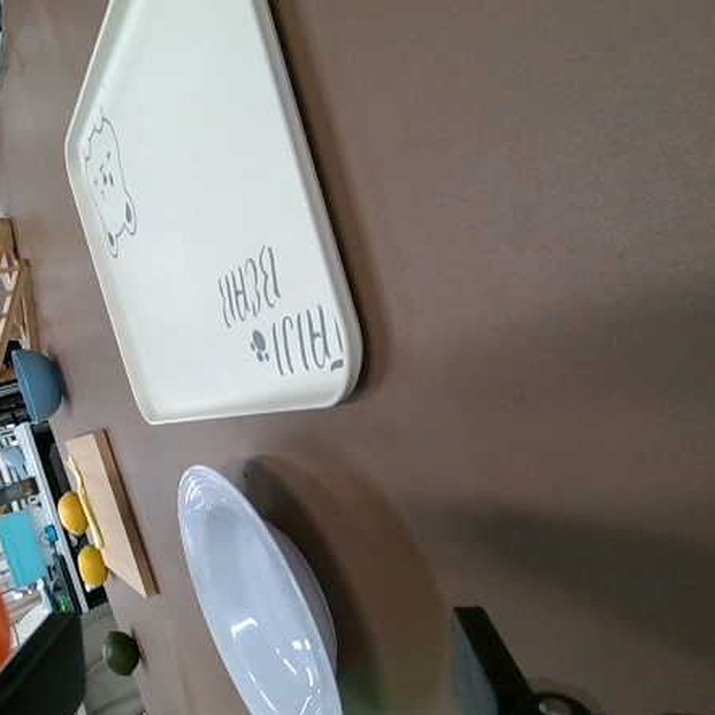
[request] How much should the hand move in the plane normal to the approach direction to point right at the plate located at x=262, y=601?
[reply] Go 2.3 centimetres to the left and 13.3 centimetres down.
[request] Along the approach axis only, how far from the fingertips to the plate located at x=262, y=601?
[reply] 28.9 centimetres or so.
